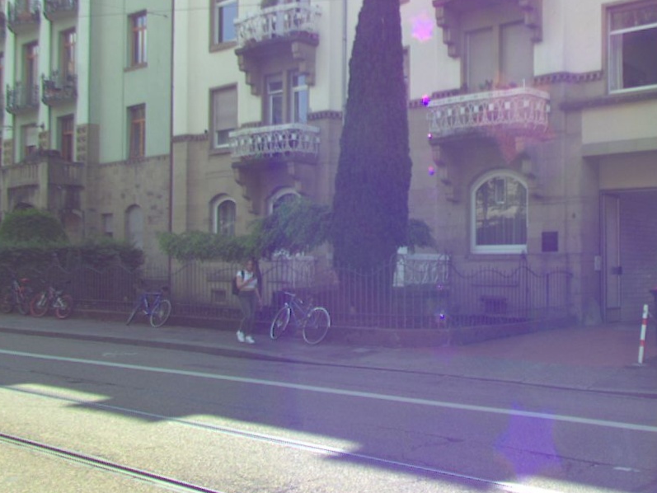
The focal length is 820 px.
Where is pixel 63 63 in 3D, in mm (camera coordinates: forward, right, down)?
(35448, -10799, -7374)

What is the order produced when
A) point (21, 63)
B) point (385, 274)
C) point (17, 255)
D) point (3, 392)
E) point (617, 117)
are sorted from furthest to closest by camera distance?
point (21, 63) > point (17, 255) > point (617, 117) > point (385, 274) > point (3, 392)

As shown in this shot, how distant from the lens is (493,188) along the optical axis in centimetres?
2089

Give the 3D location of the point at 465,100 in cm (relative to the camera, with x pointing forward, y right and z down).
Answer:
(1931, 327, -337)

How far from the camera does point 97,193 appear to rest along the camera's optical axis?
110ft

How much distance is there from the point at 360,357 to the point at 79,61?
77.8 ft

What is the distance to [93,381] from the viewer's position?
11456mm

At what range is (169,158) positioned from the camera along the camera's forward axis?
98.9ft

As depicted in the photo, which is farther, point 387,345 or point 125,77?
point 125,77

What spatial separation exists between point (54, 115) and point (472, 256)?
21546 mm

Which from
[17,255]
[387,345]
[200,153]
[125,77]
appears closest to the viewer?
[387,345]

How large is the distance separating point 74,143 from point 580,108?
72.8ft

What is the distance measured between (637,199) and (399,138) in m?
8.08

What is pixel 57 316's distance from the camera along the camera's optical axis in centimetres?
2265

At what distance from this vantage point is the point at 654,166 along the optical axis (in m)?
18.1

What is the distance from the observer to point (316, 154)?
80.0 ft

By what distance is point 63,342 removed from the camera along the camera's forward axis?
18.2 metres

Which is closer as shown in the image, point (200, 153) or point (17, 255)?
point (17, 255)

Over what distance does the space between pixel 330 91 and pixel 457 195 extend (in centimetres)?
577

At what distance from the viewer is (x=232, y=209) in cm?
2904

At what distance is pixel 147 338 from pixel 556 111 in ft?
34.1

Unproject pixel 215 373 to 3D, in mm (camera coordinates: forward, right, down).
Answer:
(12515, -1638, 1821)

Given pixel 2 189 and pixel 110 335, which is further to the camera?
pixel 2 189
